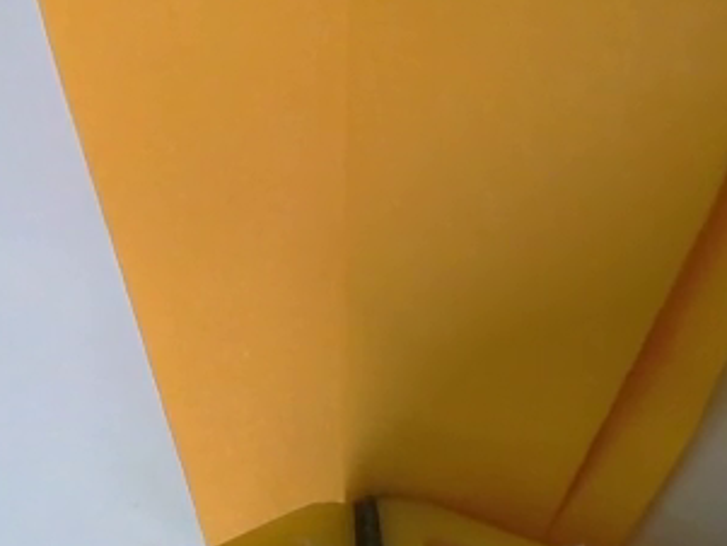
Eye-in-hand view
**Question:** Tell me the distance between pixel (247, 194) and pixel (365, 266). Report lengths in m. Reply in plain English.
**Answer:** Just about 0.015 meters.

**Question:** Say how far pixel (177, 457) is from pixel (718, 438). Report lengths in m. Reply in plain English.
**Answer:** About 0.059 meters.

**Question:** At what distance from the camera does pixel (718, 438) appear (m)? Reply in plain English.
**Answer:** Maybe 0.077 meters.

